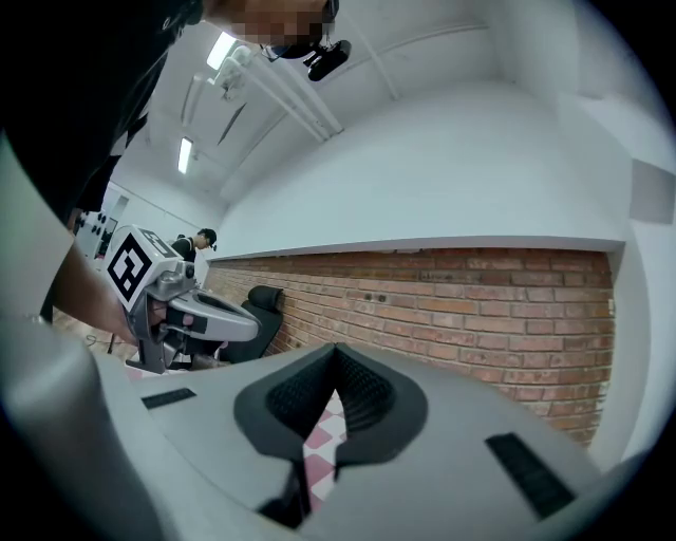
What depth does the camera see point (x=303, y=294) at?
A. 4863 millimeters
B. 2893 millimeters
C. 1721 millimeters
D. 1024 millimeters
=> D
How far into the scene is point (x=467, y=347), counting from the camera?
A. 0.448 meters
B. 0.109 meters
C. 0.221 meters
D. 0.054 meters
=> A
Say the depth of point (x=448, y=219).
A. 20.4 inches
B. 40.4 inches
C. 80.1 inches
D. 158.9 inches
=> A
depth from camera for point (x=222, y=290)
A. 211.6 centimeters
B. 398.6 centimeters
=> A
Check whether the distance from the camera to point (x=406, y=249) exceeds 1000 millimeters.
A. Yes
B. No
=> B
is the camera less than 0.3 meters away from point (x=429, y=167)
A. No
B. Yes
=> A
